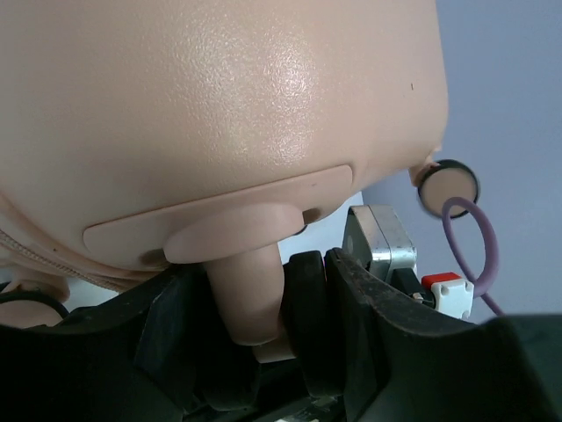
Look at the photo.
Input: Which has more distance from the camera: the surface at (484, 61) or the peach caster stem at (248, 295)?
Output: surface at (484, 61)
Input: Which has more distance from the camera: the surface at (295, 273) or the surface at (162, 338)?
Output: surface at (295, 273)
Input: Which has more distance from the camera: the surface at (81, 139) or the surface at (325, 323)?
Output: surface at (325, 323)
